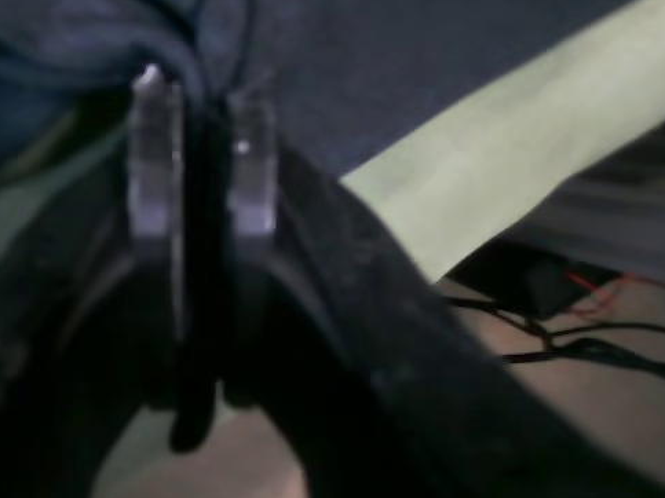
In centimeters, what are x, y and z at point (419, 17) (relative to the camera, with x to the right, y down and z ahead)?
(1.7, -4.8, 15.7)

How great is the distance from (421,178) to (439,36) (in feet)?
0.12

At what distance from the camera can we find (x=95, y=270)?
3.20 inches

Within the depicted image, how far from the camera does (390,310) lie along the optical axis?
0.253ft

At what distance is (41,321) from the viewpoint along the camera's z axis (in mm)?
72

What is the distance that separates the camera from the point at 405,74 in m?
0.16

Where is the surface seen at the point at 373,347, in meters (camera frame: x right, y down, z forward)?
(0.003, 0.009, 0.073)

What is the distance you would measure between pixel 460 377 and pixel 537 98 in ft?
0.45

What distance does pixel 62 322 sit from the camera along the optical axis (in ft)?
0.25

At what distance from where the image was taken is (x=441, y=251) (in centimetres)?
19.1

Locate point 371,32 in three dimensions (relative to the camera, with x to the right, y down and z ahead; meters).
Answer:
(0.007, -0.044, 0.152)

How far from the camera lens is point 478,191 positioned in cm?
19.3

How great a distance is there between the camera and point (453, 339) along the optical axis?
0.07m

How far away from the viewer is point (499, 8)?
166mm
